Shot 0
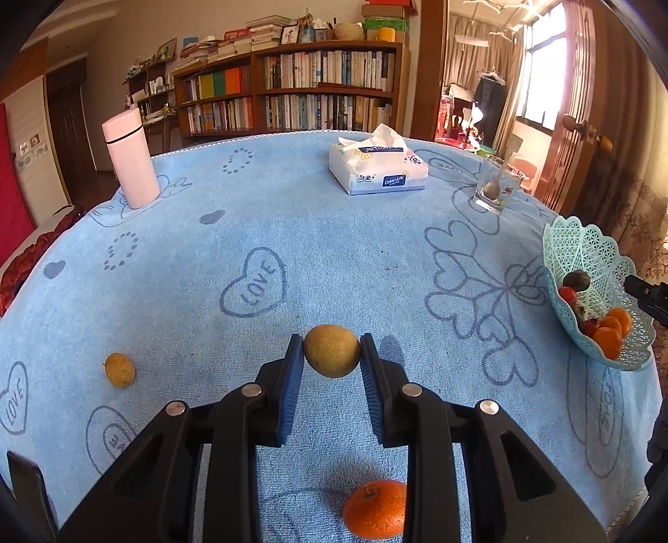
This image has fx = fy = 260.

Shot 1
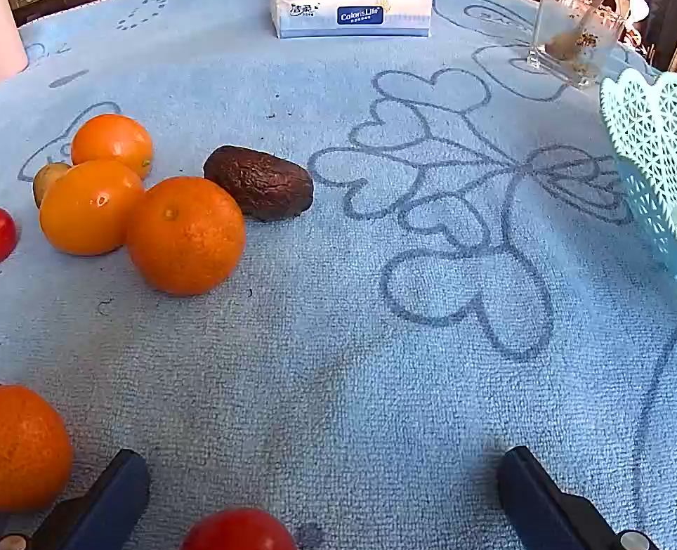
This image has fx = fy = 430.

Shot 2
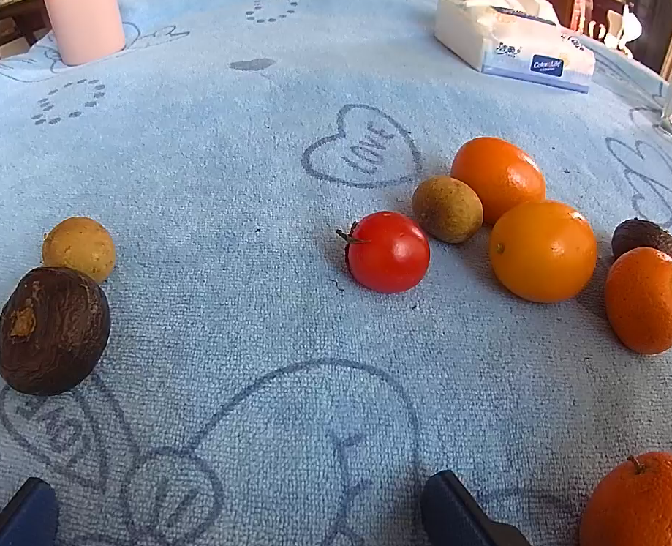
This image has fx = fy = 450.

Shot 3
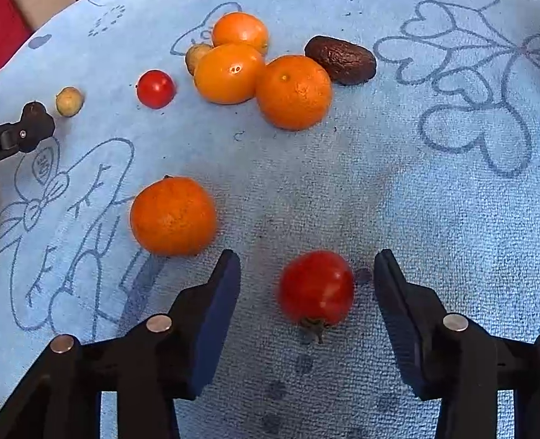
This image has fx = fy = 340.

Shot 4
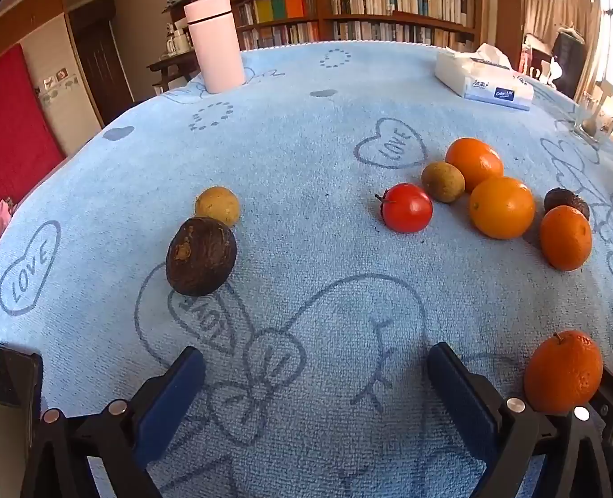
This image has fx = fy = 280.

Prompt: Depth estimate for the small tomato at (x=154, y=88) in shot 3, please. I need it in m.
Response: Around 0.208 meters.

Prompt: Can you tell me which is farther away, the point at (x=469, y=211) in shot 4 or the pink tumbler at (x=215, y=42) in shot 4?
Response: The pink tumbler at (x=215, y=42) in shot 4.

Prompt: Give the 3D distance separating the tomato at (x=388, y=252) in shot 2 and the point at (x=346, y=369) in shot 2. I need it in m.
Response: Around 0.039 meters.

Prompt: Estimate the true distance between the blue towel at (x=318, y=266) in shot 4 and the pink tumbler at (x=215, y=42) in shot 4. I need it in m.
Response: Around 0.361 meters.

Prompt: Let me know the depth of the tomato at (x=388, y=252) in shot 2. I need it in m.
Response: Around 0.142 meters.

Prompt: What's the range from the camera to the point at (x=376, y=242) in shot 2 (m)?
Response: Around 0.142 meters.

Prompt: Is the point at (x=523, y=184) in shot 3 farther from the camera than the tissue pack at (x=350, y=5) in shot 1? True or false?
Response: False.

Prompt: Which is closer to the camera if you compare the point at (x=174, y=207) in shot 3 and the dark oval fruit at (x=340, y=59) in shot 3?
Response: The point at (x=174, y=207) in shot 3.

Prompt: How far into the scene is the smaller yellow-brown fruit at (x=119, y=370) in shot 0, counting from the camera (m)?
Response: Around 0.130 meters.

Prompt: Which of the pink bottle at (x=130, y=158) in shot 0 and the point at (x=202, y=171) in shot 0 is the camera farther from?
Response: The point at (x=202, y=171) in shot 0.

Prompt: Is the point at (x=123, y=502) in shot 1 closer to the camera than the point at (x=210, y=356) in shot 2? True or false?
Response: True.

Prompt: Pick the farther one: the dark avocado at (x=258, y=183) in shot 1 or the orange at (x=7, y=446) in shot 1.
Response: The dark avocado.

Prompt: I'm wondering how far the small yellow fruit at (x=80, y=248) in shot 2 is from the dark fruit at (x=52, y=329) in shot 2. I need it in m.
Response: Around 0.036 meters.

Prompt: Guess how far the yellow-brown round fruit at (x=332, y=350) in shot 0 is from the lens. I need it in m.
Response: Around 0.110 meters.

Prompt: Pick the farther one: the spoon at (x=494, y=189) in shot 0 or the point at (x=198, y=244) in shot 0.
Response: The spoon at (x=494, y=189) in shot 0.

